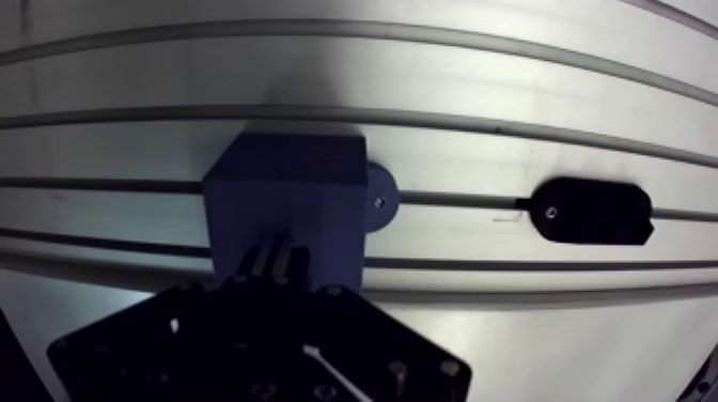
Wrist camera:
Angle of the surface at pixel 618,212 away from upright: 57 deg
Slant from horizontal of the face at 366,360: 56 deg
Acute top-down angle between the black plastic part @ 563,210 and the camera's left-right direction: 1 deg
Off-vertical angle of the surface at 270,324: 7 deg
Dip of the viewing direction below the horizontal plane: 64 deg
